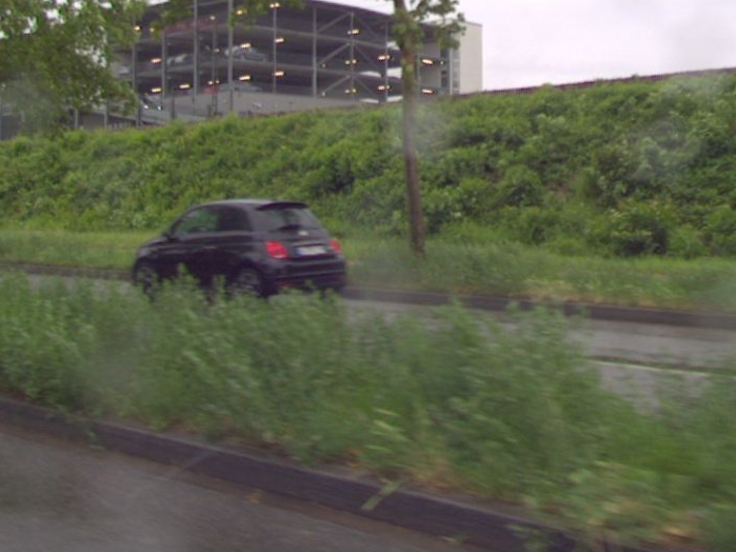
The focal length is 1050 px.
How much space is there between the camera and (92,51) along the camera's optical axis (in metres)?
28.7

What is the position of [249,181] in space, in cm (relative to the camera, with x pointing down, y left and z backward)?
(-380, 488, -4313)

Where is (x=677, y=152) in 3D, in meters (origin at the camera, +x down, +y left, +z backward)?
(-3.65, -9.34, -31.32)

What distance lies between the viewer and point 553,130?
111 ft

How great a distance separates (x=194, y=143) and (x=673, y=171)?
85.0 feet

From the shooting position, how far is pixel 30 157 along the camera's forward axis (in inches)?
2420

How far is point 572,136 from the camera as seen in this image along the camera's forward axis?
111 feet

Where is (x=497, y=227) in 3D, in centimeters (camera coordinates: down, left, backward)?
(-146, -395, -3182)

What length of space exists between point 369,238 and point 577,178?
19.9 meters

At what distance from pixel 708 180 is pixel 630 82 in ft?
30.9

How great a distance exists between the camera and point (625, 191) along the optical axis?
2974cm

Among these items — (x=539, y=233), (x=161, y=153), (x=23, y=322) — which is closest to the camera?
(x=23, y=322)

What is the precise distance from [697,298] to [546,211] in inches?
707

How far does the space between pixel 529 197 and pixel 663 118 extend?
5.17 metres

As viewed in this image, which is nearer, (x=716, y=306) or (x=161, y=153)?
(x=716, y=306)

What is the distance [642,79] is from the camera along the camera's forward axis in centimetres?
3751

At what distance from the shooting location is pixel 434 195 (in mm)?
32158

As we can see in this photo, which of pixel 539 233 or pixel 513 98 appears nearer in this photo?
pixel 539 233

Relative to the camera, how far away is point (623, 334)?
42.5 ft

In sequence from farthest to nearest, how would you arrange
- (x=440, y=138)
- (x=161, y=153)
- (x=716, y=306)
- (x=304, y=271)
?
(x=161, y=153) > (x=440, y=138) > (x=304, y=271) > (x=716, y=306)

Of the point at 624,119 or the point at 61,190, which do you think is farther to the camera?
the point at 61,190

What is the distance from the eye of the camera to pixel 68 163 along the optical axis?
54.2 m

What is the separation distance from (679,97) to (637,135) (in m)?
1.72
